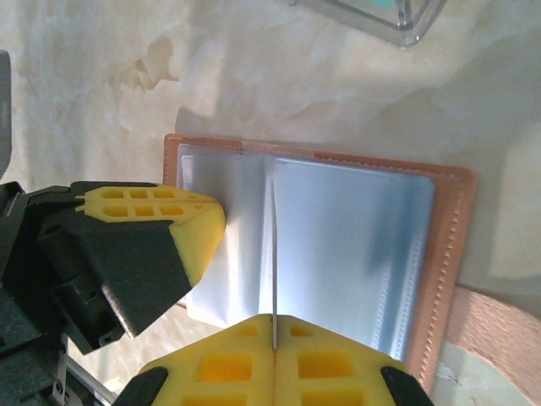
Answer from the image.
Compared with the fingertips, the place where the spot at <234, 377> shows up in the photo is lower.
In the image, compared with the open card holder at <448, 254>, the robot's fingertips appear lower.
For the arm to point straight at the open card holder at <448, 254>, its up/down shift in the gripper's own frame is 0.8 centimetres up.
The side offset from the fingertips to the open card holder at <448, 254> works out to 6.0 centimetres right.
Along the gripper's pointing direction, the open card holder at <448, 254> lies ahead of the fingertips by 2.6 centimetres.
